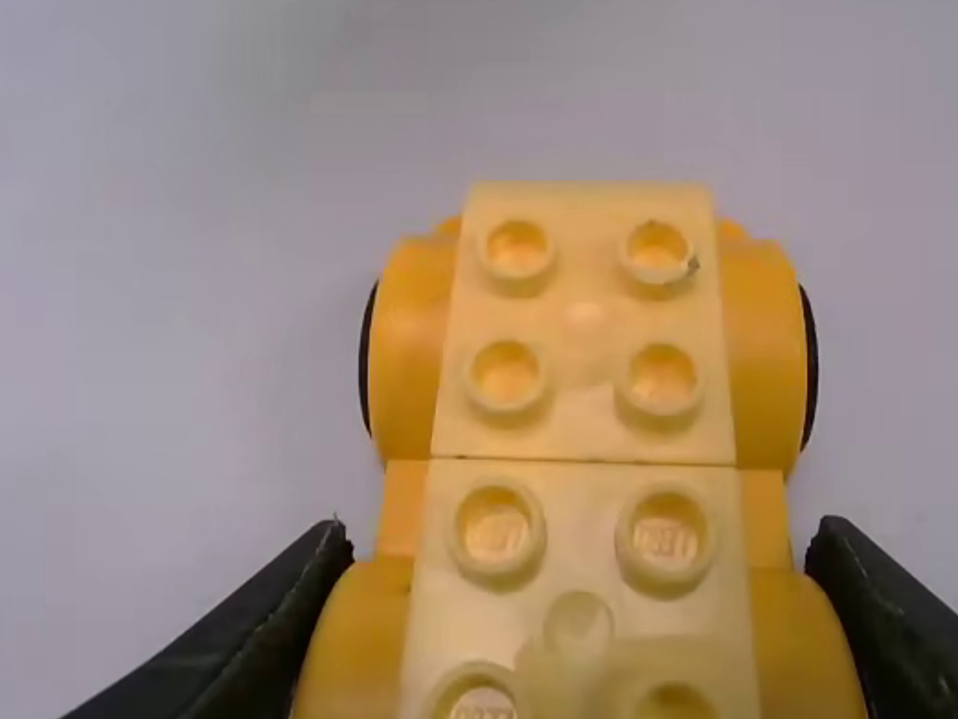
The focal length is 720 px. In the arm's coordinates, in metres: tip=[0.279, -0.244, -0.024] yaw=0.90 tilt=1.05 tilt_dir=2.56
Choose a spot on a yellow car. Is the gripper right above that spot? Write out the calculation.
Yellow car: at (585, 328)
Where the gripper would land: (565, 565)
Offset right in the image ≈ 0.007 m
Offset up in the image ≈ 0.020 m
Image right, in the arm's axes = (cos(yaw), sin(yaw)) = (cos(0.90), sin(0.90)) = (0.622, 0.783)
Image up, in the arm's axes = (-sin(yaw), cos(yaw)) = (-0.783, 0.622)
Move = offset right * image right + offset up * image up = 0.007 * (0.622, 0.783) + 0.020 * (-0.783, 0.622) = (-0.011, 0.018) m
New position = tip + move = (0.279, -0.244) + (-0.011, 0.018) = (0.268, -0.226) m
Length of the move = sqrt((-0.011)^2 + 0.018^2) = 0.021 m
Lined up (within 0.02 m)? 0.021 >= 0.02, so no
